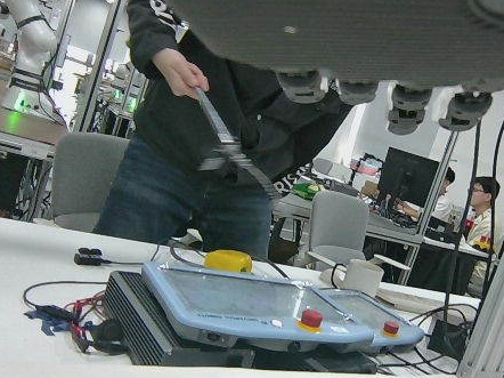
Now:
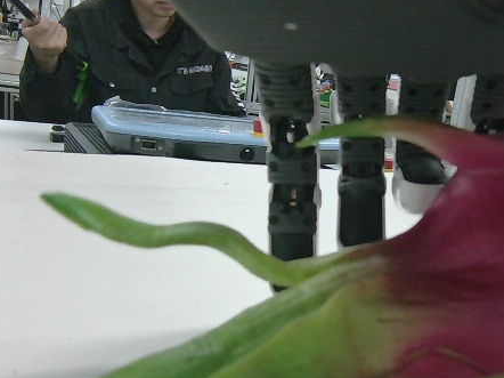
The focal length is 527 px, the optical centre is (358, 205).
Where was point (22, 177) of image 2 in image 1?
out of view
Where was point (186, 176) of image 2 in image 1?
out of view
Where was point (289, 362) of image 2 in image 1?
out of view
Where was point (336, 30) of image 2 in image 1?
on the gripper
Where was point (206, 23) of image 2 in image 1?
on the gripper
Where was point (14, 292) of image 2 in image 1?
out of view
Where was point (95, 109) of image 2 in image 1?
[152, 274]
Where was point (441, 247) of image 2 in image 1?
out of view
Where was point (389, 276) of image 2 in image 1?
out of view
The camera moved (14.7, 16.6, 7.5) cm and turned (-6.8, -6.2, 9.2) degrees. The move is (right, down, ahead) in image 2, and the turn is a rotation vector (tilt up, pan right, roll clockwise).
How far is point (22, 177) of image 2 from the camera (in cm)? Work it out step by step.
Same point in image 1: out of view, so can't triangulate
Estimated depth ~ 38.0 cm
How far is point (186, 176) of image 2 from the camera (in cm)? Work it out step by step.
Same point in image 1: out of view, so can't triangulate
Estimated depth ~ 46.5 cm
